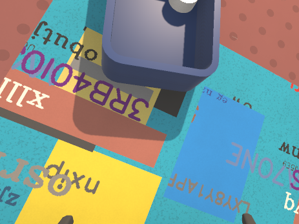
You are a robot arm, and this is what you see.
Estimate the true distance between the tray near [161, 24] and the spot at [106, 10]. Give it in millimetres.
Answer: It comes to 48 millimetres.
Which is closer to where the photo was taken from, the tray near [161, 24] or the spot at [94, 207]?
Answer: The spot at [94, 207].
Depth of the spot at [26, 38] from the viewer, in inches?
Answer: That's 6 inches.
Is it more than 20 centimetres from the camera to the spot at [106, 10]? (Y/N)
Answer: N
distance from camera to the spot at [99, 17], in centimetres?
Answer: Looks like 17 centimetres.
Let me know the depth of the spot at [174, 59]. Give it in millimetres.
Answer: Somewhere near 171 millimetres.
